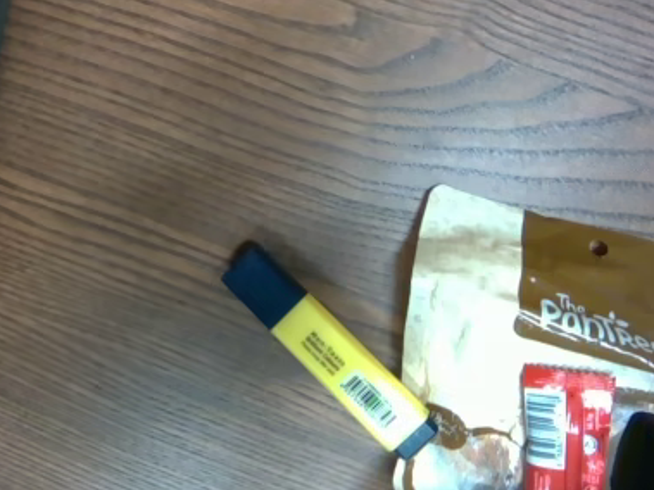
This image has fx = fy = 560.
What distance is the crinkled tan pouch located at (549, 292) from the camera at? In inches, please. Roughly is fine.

Depth: 9 inches.

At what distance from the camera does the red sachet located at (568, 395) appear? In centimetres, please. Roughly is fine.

That's 23 centimetres.

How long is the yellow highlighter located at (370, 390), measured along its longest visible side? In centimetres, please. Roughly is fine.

Around 12 centimetres, longest side.

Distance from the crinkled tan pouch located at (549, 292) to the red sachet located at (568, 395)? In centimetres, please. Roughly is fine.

~4 centimetres

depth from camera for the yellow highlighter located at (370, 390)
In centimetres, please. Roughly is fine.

That's 26 centimetres.

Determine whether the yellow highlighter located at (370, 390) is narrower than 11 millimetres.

no

